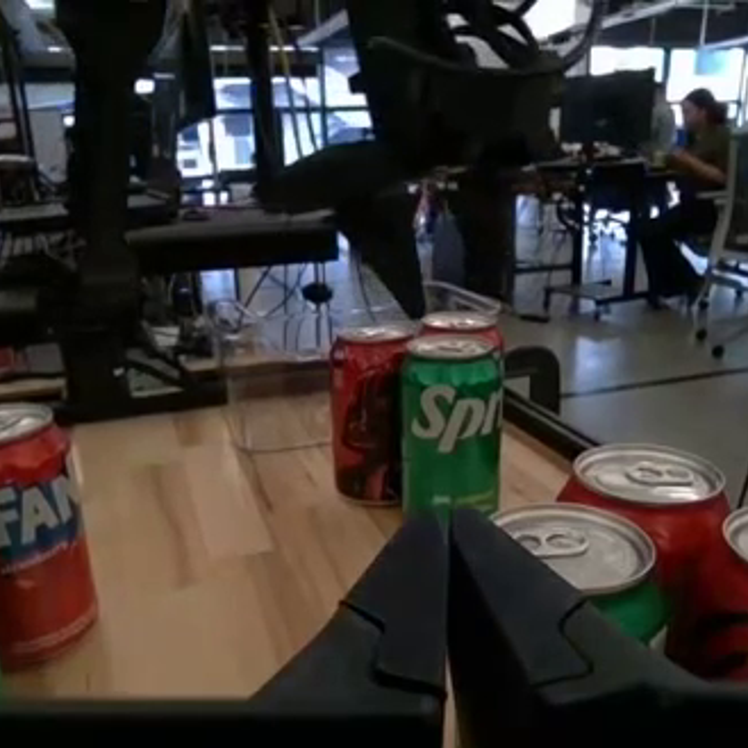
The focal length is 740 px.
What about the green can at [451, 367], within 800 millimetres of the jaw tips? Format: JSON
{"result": true}
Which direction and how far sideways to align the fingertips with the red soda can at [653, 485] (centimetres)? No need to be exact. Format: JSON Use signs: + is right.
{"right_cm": 10}
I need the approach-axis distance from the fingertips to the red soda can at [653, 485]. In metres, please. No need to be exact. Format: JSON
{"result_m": 0.15}
